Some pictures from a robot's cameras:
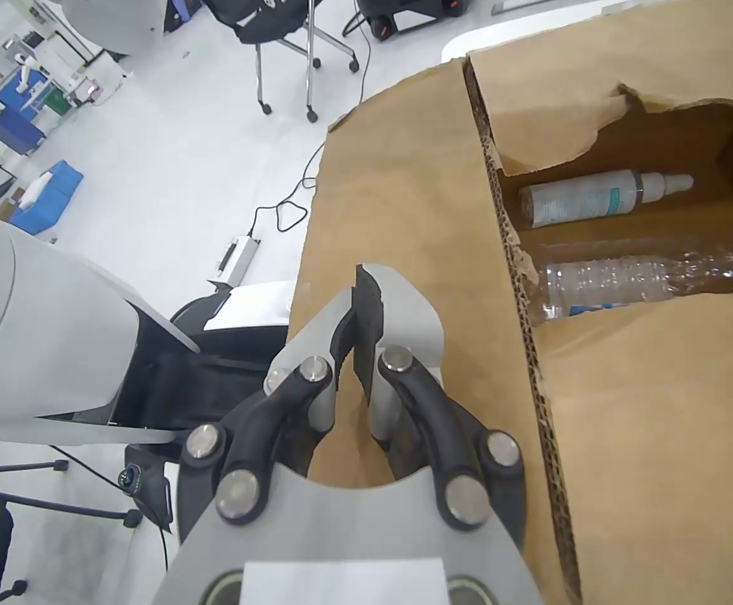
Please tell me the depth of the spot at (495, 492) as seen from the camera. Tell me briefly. Roughly 7 centimeters.
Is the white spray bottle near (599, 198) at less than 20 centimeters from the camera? no
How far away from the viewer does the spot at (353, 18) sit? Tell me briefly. Around 198 centimeters.
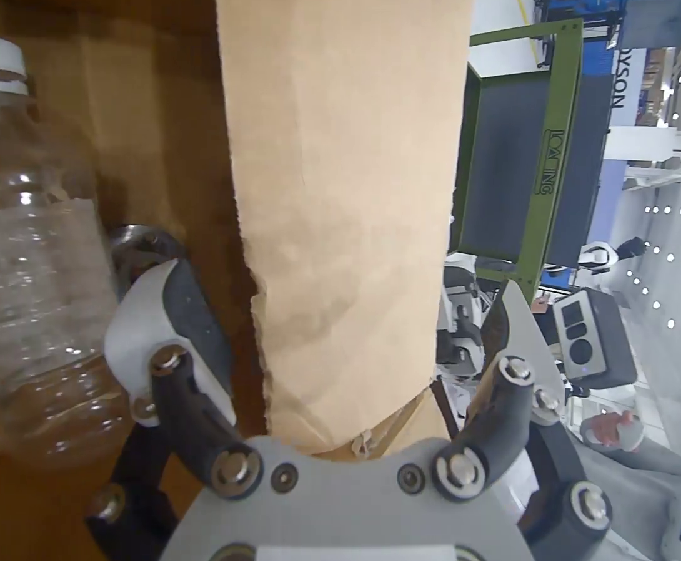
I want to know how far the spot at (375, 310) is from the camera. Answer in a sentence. It's about 16 centimeters away.
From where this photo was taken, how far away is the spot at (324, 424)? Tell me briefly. Maybe 16 centimeters.
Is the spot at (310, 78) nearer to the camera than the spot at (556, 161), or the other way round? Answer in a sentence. The nearer one is the spot at (310, 78).
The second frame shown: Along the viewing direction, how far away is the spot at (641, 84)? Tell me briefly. Estimated at 405 centimeters.
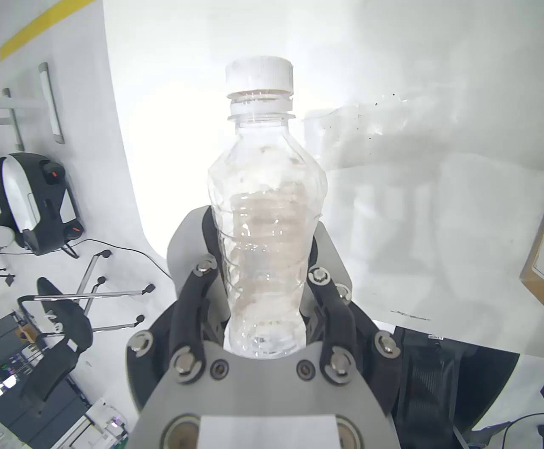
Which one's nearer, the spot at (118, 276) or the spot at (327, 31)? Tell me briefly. The spot at (327, 31), I think.
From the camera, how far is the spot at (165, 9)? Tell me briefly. About 18 centimeters.
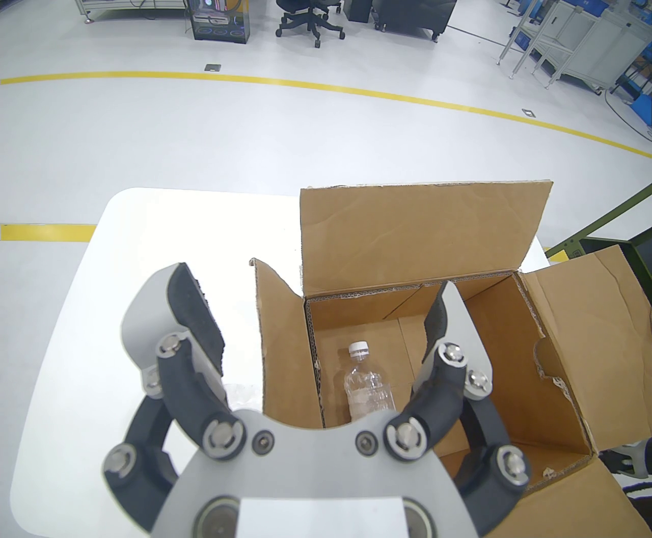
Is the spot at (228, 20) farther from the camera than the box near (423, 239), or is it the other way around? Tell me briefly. The spot at (228, 20), by depth.
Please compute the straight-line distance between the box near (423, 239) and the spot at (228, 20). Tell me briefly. Roughly 275 centimeters in a straight line.
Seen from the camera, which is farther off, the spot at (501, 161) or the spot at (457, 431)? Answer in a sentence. The spot at (501, 161) is deeper.
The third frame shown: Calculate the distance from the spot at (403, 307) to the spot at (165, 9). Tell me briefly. 37 centimeters
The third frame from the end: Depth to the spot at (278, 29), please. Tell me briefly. 10 centimeters.
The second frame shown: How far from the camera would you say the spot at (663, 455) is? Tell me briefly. Looks like 70 centimeters.
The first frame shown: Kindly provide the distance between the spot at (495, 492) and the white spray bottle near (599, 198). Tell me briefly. Approximately 28 centimeters.
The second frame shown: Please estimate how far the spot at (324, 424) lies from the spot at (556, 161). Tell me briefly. Close to 85 centimeters.
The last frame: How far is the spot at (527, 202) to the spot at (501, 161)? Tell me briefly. approx 204 centimeters
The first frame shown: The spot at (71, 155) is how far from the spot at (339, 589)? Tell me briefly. About 411 centimeters, straight-line.
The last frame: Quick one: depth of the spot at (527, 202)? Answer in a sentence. I'd say 27 centimeters.
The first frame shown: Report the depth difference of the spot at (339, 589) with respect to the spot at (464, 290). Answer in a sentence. I'd say -8 centimeters.
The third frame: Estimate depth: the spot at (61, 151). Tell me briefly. 125 centimeters, roughly.
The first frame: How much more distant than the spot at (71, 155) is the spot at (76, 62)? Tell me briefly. Around 54 centimeters, I think.
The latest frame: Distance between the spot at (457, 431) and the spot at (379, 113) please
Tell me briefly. Approximately 206 centimeters.
